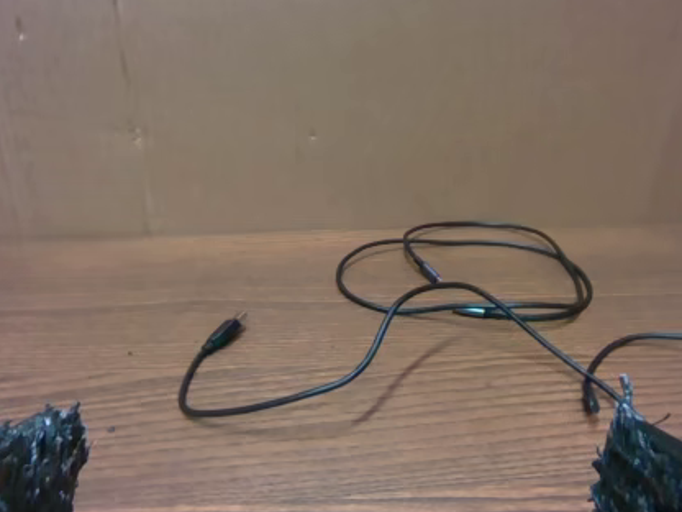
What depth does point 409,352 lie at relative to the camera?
1.392 feet

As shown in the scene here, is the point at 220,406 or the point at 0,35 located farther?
the point at 0,35

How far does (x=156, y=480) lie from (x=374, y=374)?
0.537 feet

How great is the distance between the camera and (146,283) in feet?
1.729

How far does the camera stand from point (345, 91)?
573 mm

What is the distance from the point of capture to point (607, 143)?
614 mm

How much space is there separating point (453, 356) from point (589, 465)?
0.409 feet

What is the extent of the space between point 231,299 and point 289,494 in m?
0.226

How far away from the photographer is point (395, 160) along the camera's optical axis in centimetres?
60.9

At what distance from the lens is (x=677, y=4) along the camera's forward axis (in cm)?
55.0

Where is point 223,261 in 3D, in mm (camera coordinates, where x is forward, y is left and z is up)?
(567, 124, -6)

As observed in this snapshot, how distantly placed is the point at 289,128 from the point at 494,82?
9.09 inches

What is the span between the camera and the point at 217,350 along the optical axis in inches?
16.77

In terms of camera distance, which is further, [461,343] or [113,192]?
[113,192]

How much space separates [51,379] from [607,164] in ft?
2.008

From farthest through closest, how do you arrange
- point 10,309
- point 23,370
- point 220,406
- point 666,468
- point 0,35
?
point 0,35 > point 10,309 > point 23,370 > point 220,406 > point 666,468

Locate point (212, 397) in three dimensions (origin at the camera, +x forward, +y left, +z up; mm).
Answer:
(376, 90, -100)

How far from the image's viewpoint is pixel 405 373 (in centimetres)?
39.9

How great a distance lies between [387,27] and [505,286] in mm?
291

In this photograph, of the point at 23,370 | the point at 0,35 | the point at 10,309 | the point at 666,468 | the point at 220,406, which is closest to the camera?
the point at 666,468

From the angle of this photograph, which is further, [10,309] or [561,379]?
[10,309]

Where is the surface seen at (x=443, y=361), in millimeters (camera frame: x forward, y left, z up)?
(411, -79, -81)

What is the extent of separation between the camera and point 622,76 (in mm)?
581
